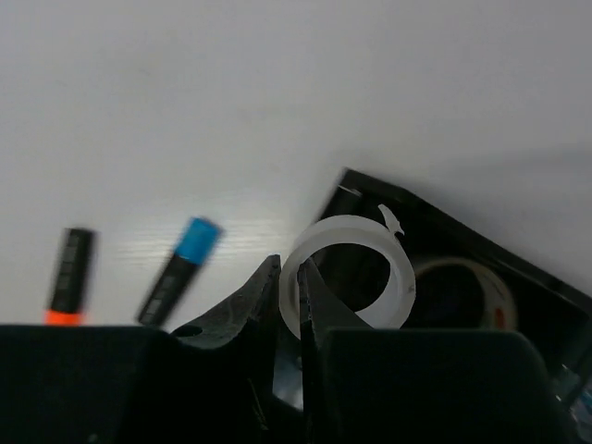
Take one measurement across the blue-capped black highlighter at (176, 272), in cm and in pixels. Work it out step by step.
True size ≈ 2.4 cm
Edge pixels: (165, 266), (190, 280)
Apparent size = sqrt((190 - 165)^2 + (280 - 266)^2) = 29 px
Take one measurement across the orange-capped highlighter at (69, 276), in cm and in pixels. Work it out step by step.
True size ≈ 2.5 cm
Edge pixels: (56, 275), (86, 279)
Apparent size = sqrt((86 - 56)^2 + (279 - 275)^2) = 30 px
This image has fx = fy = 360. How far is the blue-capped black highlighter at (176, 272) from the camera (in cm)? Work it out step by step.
Distance = focal length * true size / apparent size = 360 * 2.4 / 29 = 29.8 cm
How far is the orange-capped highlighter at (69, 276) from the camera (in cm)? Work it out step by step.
Distance = focal length * true size / apparent size = 360 * 2.5 / 30 = 30.0 cm
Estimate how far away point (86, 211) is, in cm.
33.0
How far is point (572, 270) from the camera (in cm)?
28.5
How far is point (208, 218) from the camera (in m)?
0.317
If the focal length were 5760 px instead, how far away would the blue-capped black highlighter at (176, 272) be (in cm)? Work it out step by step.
Distance = focal length * true size / apparent size = 5760 * 2.4 / 29 = 476.7 cm
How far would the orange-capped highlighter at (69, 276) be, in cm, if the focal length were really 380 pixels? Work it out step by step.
Distance = focal length * true size / apparent size = 380 * 2.5 / 30 = 31.7 cm
